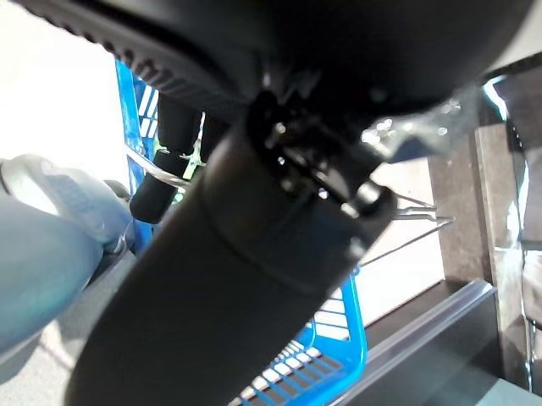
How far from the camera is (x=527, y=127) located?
71.4 centimetres

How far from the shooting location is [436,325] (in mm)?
618

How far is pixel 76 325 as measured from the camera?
42.1 cm

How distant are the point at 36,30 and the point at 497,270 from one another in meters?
1.163

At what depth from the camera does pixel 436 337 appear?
60.0 centimetres

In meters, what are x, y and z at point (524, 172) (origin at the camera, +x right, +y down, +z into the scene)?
(0.773, -0.130, 0.762)

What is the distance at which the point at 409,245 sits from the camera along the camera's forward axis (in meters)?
0.766

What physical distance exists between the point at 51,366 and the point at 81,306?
0.104 m

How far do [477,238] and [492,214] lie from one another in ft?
0.254

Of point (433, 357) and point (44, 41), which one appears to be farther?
point (433, 357)

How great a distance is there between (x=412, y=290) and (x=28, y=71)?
1008mm

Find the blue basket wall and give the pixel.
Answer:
(346, 314)

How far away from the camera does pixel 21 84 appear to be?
1.291ft

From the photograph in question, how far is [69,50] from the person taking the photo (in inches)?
16.56

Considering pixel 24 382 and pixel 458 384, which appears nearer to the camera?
pixel 24 382

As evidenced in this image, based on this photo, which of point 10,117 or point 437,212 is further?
point 437,212

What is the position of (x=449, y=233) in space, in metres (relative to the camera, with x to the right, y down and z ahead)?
(0.556, 0.059, 0.796)

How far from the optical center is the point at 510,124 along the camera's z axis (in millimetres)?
730
